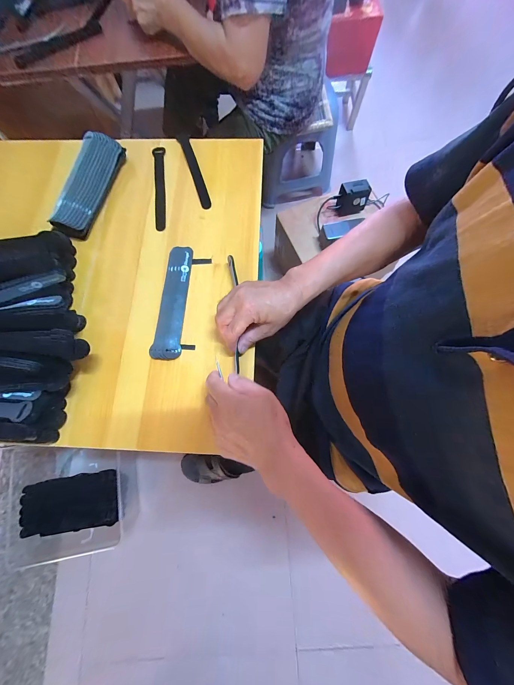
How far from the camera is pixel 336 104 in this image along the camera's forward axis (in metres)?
1.131

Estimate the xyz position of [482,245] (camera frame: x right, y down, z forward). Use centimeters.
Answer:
(17.2, -7.4, 18.8)

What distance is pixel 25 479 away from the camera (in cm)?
80.8

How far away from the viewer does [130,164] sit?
499mm

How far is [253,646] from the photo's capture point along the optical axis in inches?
28.43

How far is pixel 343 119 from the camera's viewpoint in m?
1.220

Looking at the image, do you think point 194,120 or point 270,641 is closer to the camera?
point 270,641

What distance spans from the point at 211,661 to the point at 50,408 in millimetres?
912

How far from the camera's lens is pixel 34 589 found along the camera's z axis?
73.2 centimetres

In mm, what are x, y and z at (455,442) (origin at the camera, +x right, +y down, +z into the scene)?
(166, 84, 207)

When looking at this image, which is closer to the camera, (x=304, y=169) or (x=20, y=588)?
(x=20, y=588)

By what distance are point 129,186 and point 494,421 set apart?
2.096ft

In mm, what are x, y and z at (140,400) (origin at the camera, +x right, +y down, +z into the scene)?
(-176, 88, 374)

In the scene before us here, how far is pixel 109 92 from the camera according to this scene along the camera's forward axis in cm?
115.9

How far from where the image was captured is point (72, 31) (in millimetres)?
543

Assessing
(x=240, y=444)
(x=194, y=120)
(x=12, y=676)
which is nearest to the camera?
(x=240, y=444)

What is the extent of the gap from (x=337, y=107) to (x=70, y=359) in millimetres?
1521

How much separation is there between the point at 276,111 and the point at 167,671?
1.553 metres

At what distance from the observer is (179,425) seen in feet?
1.197

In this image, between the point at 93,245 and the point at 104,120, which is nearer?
the point at 93,245

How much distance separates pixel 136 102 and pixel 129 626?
80.87 inches

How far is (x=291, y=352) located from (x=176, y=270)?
253mm

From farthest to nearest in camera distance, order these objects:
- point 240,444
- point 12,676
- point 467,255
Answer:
point 12,676 → point 240,444 → point 467,255
